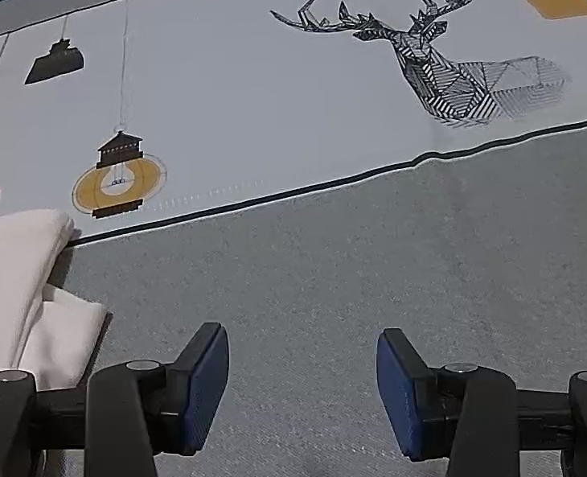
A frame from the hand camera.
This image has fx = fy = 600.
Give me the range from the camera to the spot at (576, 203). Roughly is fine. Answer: About 32 cm.
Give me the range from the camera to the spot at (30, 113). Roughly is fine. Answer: About 45 cm.
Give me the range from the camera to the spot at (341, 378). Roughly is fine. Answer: About 28 cm.
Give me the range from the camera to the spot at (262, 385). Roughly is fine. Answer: About 28 cm.
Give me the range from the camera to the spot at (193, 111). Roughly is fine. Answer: About 42 cm.
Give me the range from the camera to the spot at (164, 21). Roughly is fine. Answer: About 51 cm.
